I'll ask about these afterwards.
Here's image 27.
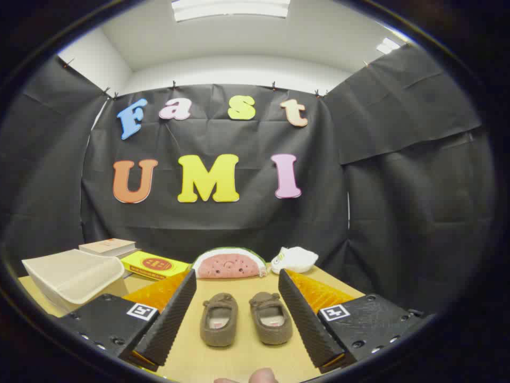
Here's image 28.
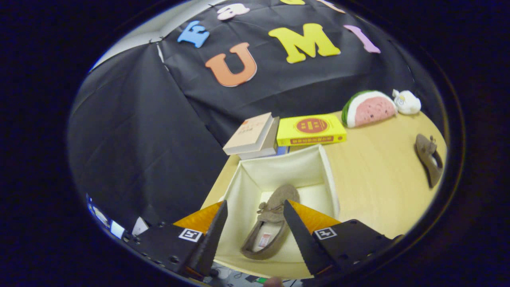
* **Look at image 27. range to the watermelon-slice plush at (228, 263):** 59 centimetres
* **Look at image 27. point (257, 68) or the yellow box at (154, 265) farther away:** Point (257, 68)
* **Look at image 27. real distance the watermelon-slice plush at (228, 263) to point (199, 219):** 40 centimetres
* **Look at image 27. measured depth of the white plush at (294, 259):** 61 centimetres
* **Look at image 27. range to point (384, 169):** 74 centimetres
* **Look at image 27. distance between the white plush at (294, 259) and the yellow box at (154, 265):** 56 centimetres
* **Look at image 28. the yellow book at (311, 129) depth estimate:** 47 centimetres
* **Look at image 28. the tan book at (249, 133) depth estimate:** 57 centimetres
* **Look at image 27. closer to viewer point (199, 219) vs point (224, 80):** Point (199, 219)
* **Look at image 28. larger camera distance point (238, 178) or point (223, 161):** Point (223, 161)
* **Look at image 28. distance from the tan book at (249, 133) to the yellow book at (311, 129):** 27 centimetres
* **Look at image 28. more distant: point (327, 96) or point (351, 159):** Point (327, 96)
